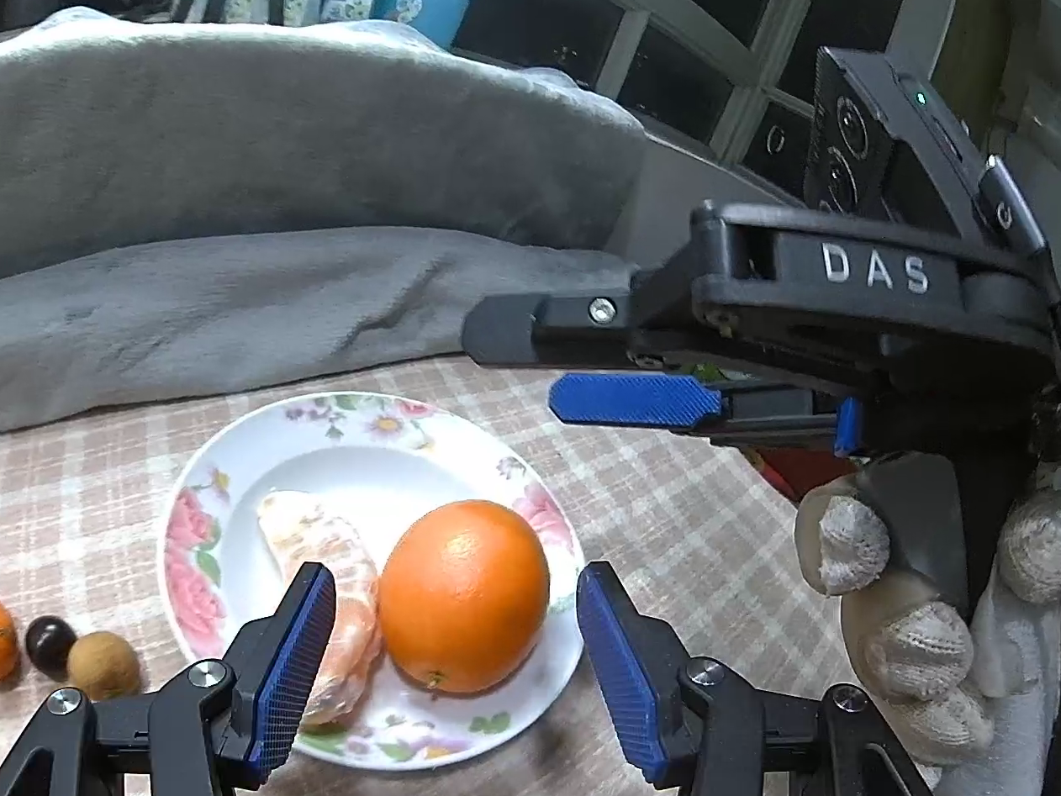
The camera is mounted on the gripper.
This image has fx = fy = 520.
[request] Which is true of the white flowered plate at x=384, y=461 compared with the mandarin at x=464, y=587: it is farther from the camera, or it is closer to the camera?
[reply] farther
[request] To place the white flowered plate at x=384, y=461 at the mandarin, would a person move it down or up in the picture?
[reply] down
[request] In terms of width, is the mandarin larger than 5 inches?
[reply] no
